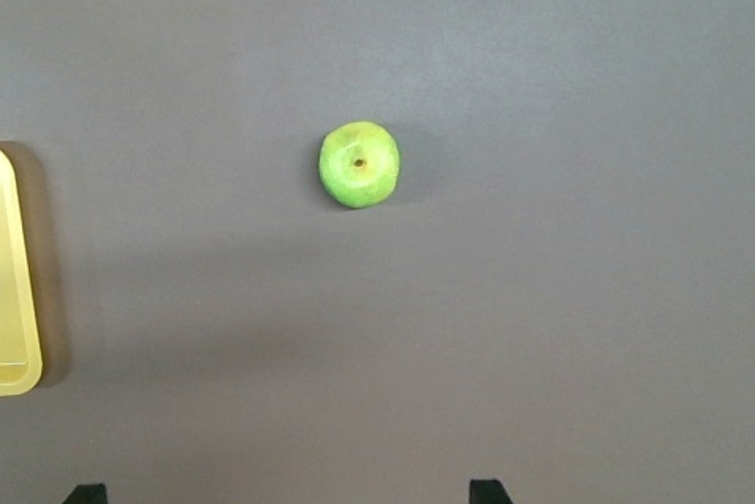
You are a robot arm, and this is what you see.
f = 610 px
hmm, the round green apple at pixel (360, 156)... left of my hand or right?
right
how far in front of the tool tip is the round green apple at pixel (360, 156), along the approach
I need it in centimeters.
39.8 centimeters
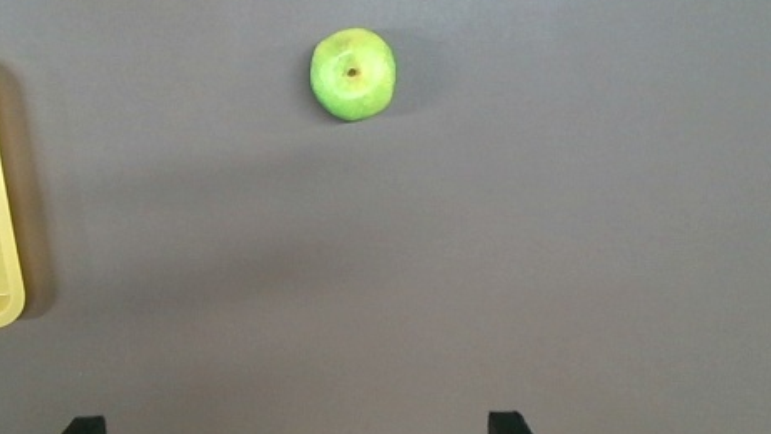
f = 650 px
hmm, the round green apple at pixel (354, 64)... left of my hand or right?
right
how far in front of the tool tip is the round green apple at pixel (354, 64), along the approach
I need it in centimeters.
39.3 centimeters
